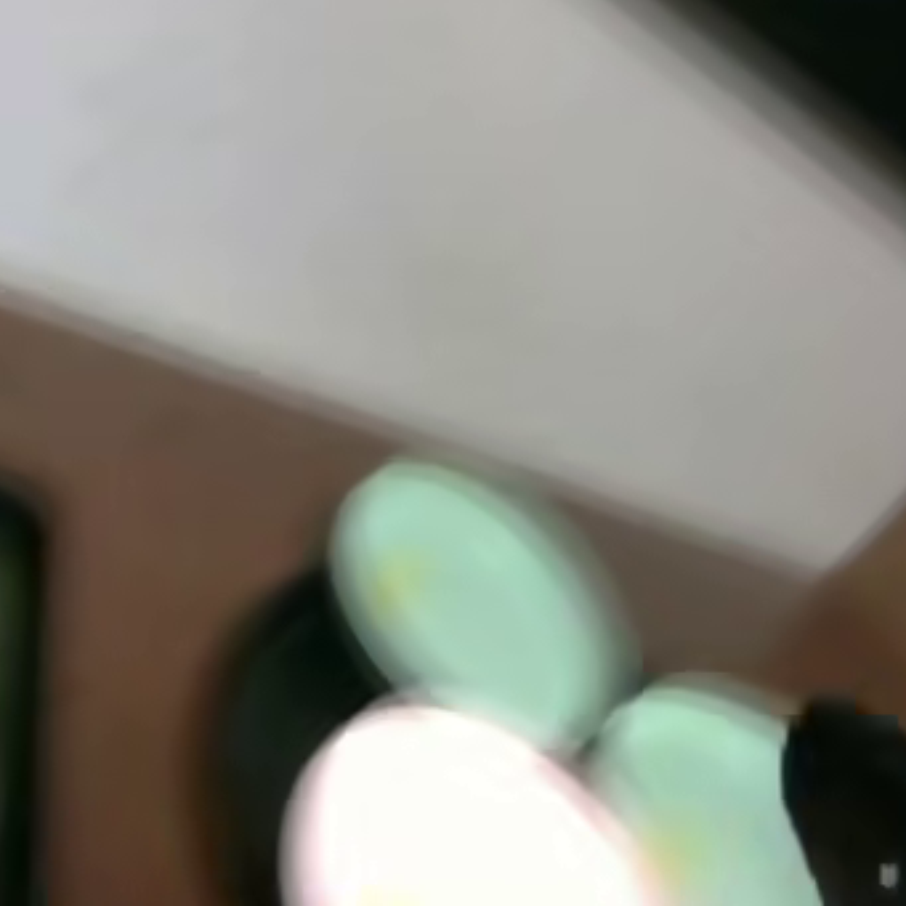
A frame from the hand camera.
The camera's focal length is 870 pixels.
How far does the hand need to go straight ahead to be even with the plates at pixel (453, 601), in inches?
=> about 13.0 in
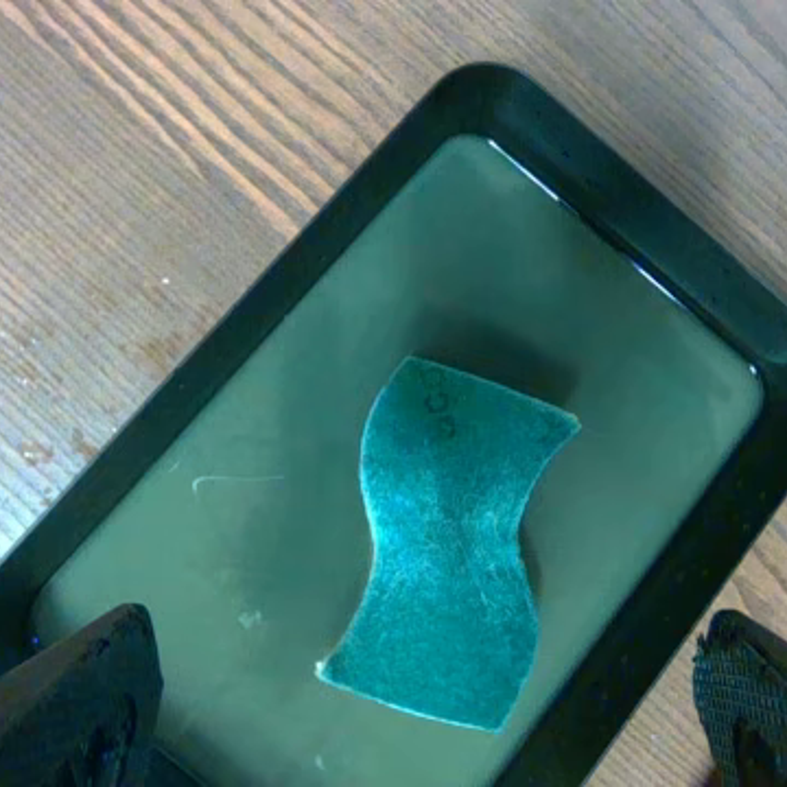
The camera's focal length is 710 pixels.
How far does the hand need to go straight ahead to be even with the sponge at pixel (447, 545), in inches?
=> about 4.9 in
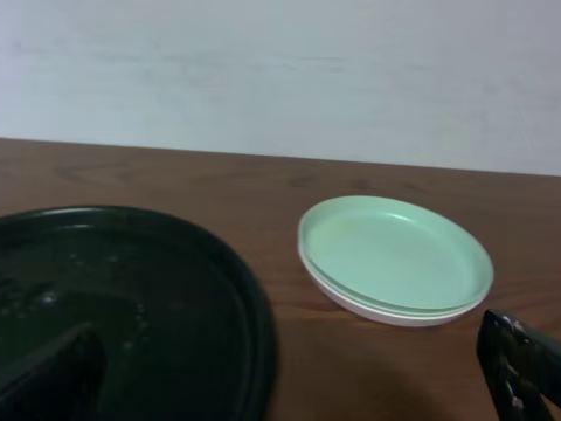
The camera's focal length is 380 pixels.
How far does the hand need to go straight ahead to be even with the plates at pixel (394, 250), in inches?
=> about 10.8 in
